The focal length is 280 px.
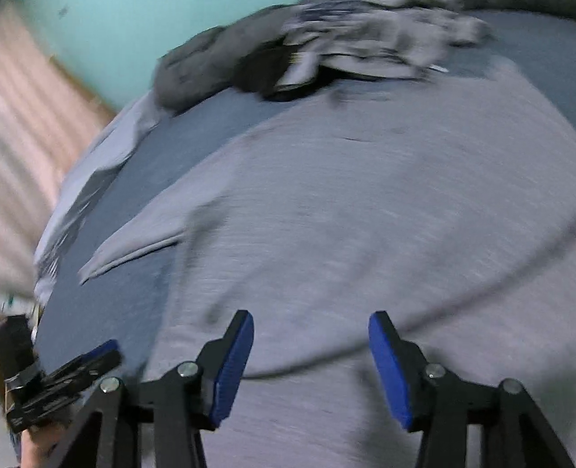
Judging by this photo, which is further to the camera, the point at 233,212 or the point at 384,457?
the point at 233,212

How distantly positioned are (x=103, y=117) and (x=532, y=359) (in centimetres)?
218.9

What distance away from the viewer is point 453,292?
6.24 inches

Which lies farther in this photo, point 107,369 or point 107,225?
point 107,225

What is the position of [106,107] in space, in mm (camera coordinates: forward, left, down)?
(1490, 1316, -911)

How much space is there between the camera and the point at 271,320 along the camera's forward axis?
0.224 meters

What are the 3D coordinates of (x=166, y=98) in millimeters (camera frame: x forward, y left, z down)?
(870, 466, -510)

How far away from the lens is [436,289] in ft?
0.545

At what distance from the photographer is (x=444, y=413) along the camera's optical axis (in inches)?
2.01

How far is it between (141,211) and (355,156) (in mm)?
435

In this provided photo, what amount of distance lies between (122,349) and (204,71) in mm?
834

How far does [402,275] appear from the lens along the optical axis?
18.6cm

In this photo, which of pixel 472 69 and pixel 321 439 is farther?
pixel 472 69

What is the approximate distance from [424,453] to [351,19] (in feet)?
2.430

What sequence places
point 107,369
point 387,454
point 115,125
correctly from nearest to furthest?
point 387,454 → point 107,369 → point 115,125

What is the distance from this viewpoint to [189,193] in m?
0.421

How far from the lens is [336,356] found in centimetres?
18.0

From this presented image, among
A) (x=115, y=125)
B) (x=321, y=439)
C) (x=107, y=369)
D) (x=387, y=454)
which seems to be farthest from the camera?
(x=115, y=125)

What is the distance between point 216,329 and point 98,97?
2.074 m

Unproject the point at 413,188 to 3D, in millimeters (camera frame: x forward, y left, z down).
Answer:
(223, -110, -42)

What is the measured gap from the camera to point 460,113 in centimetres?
24.1

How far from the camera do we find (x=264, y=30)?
2.076 ft

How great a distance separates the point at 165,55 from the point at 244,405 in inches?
46.61
